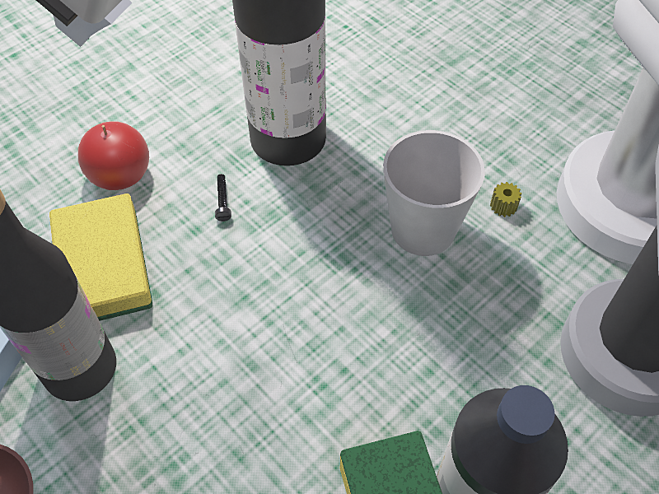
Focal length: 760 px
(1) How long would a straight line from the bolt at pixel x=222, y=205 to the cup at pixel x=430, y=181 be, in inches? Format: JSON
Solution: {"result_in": 7.5}
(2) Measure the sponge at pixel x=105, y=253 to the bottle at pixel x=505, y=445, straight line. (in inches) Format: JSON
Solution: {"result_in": 14.8}
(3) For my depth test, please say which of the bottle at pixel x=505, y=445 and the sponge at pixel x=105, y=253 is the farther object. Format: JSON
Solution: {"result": "sponge"}
